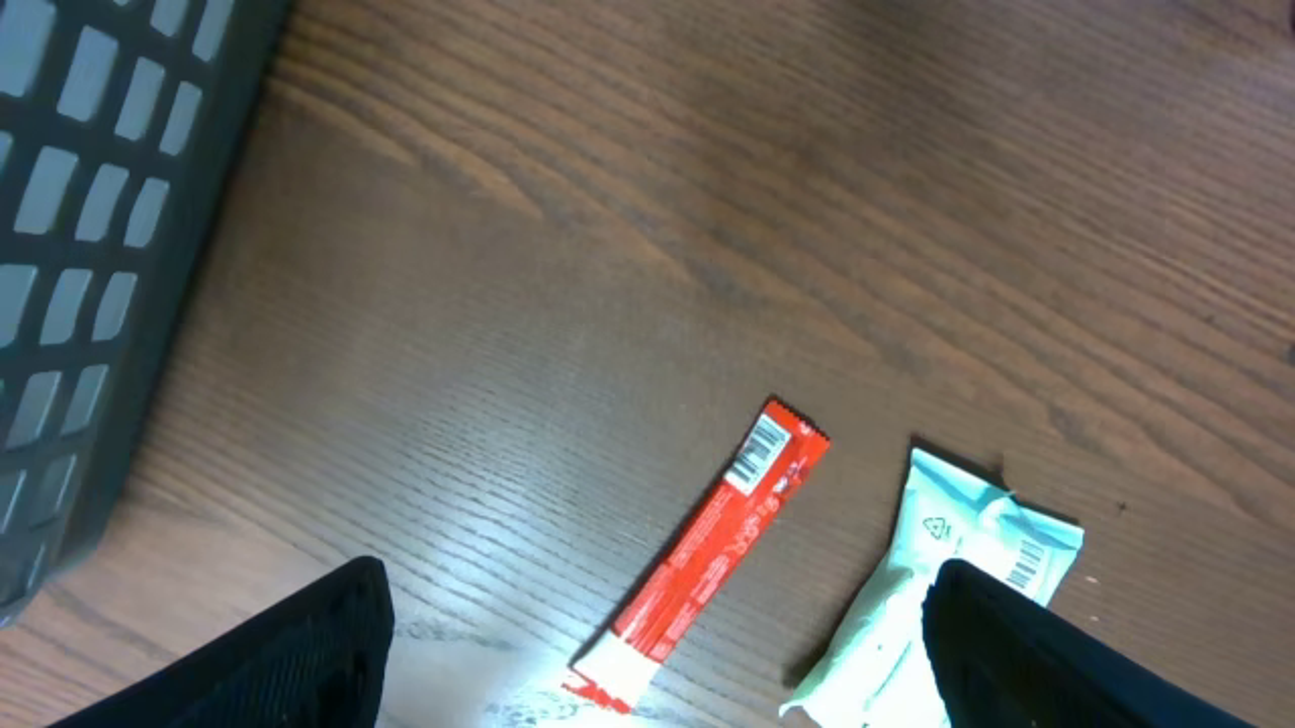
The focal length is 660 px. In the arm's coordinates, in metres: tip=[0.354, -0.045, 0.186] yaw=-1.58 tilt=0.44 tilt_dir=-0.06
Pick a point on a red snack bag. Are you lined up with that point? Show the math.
Red snack bag: pixel (784, 445)
Spot straight below the gripper: (638, 433)
Offset right in the image ≈ 0.063 m
Offset up in the image ≈ -0.003 m
Image right, in the arm's axes = (cos(yaw), sin(yaw)) = (cos(-1.58), sin(-1.58)) = (-0.009, -1.000)
Image up, in the arm's axes = (-sin(yaw), cos(yaw)) = (1.000, -0.009)
Move = offset right × image right + offset up × image up = 0.063 × (-0.009, -1.000) + (-0.003) × (1.000, -0.009) = (-0.004, -0.063) m
New position = tip + move = (0.354, -0.045) + (-0.004, -0.063) = (0.350, -0.108) m
Distance to move = √((-0.004)² + (-0.063)²) = 0.063 m
Lined up (within 0.02 m)? 0.063 ≥ 0.02, so no
